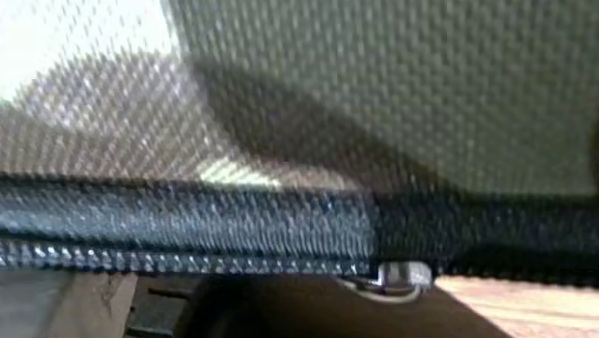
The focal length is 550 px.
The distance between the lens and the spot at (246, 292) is 34.8 cm.
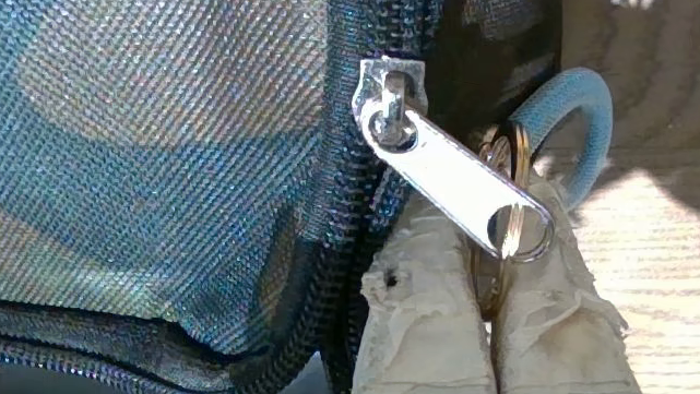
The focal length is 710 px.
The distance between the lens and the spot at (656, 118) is 24.7 cm.
